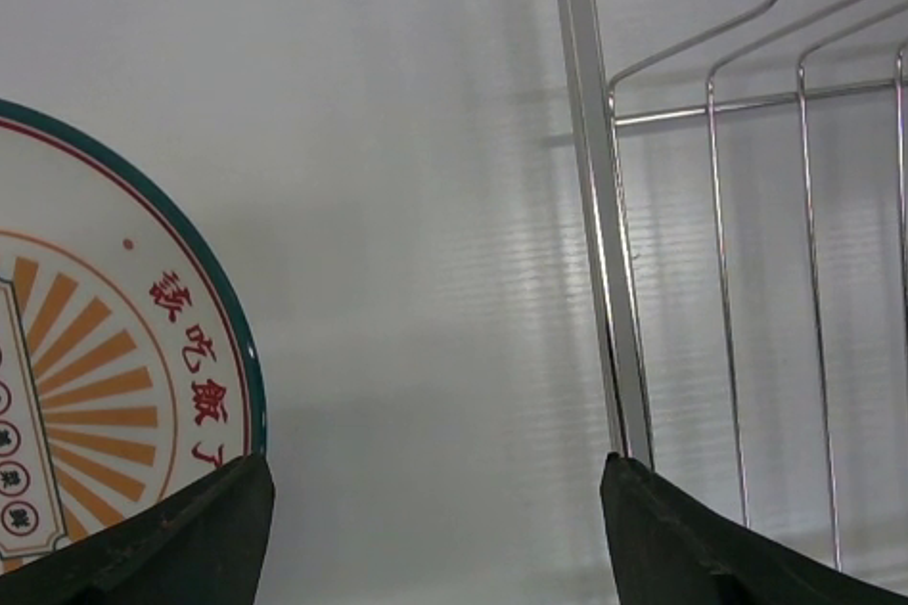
* **forward reach from the gripper tips to the dish rack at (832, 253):** 4.7 inches
* **the dish rack lateral offset from jaws:** right 5.3 inches
